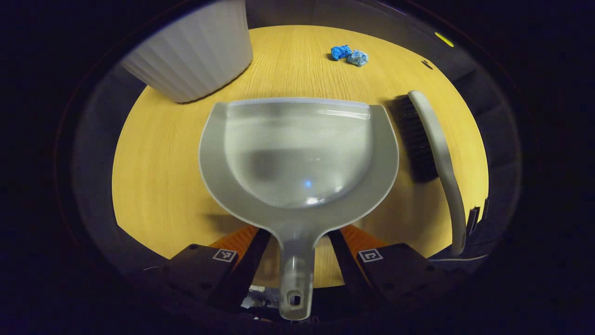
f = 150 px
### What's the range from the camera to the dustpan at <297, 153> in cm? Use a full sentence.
The camera's distance to the dustpan at <297, 153> comes out to 15.3cm.

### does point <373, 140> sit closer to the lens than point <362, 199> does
No

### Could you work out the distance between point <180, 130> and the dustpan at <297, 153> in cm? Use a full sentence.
From point <180, 130> to the dustpan at <297, 153> it is 18.7cm.

